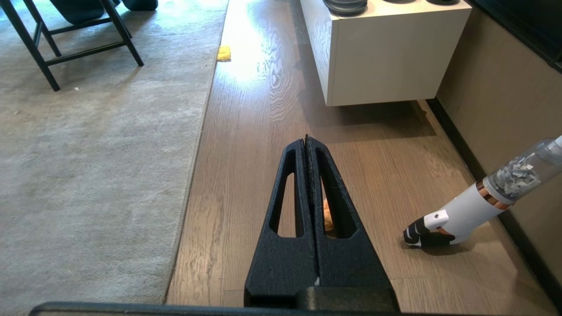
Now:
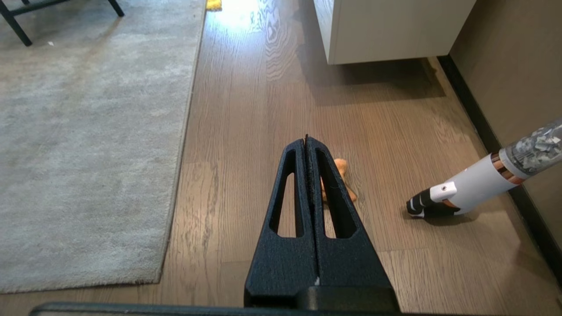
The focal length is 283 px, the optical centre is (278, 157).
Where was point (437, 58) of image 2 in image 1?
[426, 101]
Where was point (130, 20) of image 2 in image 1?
[149, 69]
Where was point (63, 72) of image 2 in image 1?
[85, 113]
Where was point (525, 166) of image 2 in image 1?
[506, 191]
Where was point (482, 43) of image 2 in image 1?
[464, 88]
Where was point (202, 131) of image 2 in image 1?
[209, 166]
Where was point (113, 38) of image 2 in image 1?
[132, 84]
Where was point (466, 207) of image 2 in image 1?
[460, 235]
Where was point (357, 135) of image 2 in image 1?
[354, 170]
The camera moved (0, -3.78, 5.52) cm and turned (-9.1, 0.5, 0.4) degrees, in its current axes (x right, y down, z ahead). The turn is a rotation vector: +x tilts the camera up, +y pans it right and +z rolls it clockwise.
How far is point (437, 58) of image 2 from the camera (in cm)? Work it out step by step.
Same point in image 1: (426, 101)
Lens distortion: small
Corrected for the turn = (426, 101) rotated by (9.1, -0.5, -0.4) degrees = (429, 52)
Shift in x = 429 - 437 = -8 px, too small to triangulate
Depth ≈ 104.3 cm
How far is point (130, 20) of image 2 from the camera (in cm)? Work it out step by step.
Same point in image 1: (149, 69)
Lens distortion: small
Corrected for the turn = (149, 69) rotated by (9.1, -0.5, -0.4) degrees = (137, 17)
Shift in x = 137 - 130 = 7 px, too small to triangulate
Depth ≈ 126.1 cm
